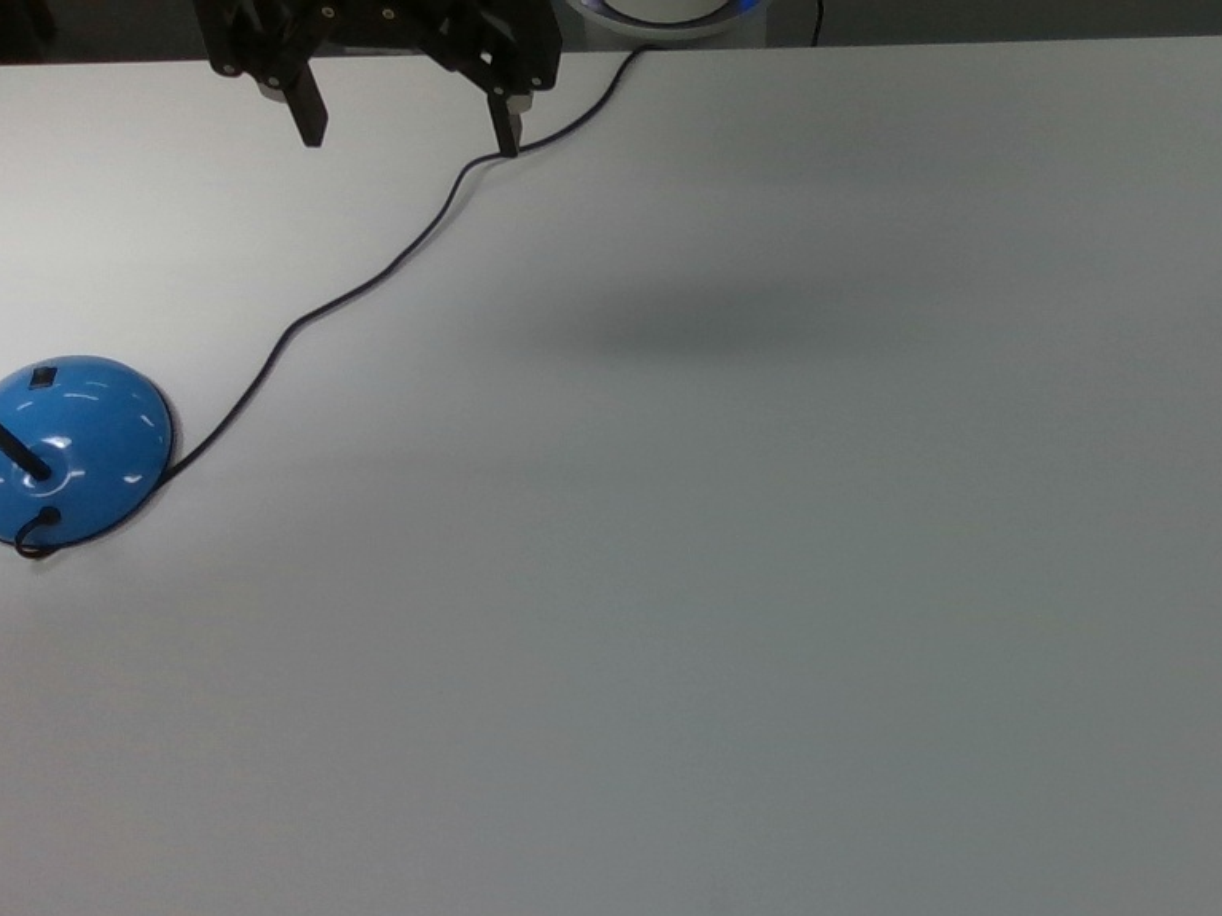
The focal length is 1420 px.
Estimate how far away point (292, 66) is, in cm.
62.0
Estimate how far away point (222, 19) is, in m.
0.60
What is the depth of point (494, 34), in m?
0.62
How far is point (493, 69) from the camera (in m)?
0.62
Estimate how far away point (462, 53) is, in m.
0.60
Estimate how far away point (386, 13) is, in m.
0.58
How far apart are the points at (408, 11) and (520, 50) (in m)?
0.05
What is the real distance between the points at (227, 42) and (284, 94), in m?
0.03
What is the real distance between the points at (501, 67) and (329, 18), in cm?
7.4
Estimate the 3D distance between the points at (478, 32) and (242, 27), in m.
0.11
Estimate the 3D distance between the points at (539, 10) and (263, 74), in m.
0.13
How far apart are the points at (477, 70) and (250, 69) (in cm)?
10.5
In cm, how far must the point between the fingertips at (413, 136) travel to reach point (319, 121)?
4.4
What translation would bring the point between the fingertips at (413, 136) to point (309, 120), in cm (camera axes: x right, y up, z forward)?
-4.4, 0.3, -1.5
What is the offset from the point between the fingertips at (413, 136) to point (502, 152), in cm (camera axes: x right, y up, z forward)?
4.4, -1.1, -1.1
